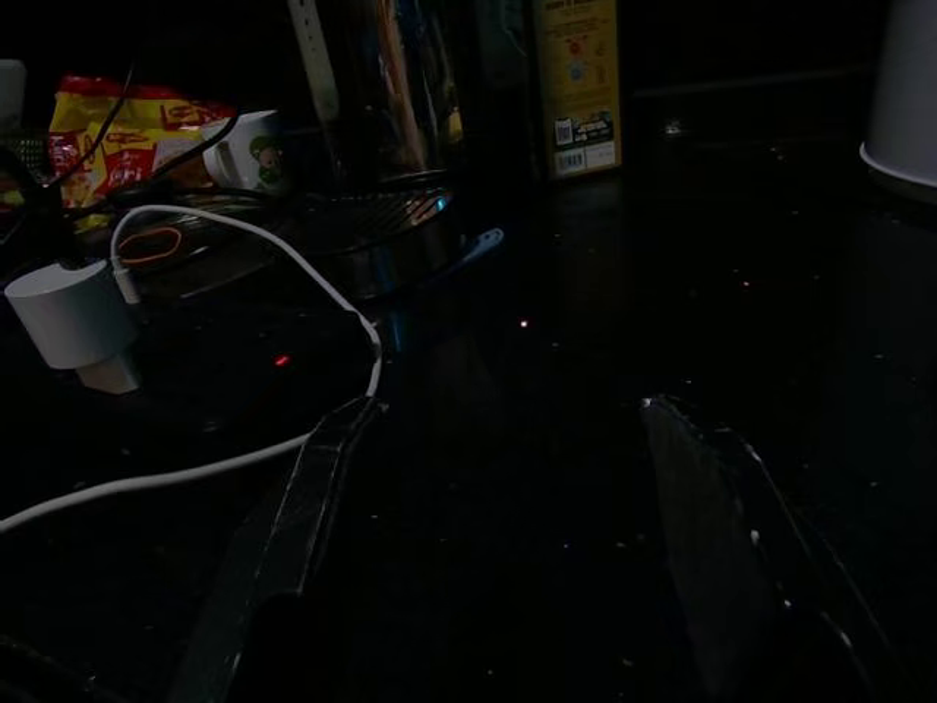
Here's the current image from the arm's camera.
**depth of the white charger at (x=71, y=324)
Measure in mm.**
Estimated at 229 millimetres.

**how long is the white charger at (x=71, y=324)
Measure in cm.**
I'd say 5.5 centimetres.

